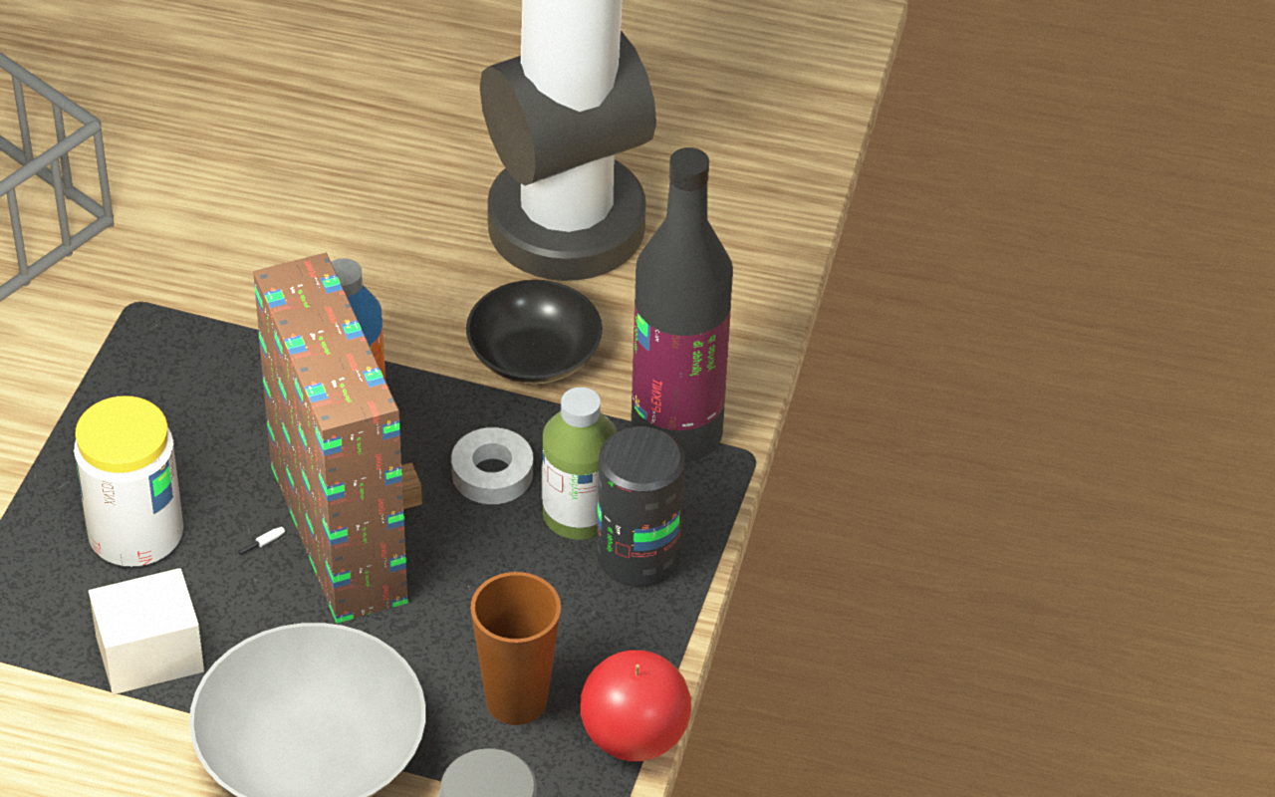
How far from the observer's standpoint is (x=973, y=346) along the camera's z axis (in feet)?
11.944

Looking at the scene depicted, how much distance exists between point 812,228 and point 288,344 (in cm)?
59.6

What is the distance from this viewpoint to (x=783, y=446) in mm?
3532

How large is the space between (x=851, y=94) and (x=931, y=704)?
0.696 m

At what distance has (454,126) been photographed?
2.901m

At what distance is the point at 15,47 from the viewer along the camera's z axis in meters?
2.959

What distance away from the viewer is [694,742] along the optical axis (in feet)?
10.699

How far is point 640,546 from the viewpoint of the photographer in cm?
250.6

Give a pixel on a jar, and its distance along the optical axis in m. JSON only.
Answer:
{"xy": [128, 481], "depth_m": 2.469}

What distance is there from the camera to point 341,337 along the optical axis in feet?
7.912

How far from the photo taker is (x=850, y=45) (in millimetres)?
2986

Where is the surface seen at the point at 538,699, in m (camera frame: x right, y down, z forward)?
(-0.074, 0.226, 2.437)

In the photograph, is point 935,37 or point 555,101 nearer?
point 555,101

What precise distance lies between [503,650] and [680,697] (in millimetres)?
138

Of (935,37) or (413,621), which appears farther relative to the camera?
(935,37)

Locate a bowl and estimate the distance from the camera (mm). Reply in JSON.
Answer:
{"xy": [534, 331], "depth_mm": 2726}

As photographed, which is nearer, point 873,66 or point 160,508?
point 160,508

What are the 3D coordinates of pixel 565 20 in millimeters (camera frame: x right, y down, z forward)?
(-57, -301, 2582)

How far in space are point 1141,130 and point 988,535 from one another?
2.224 ft
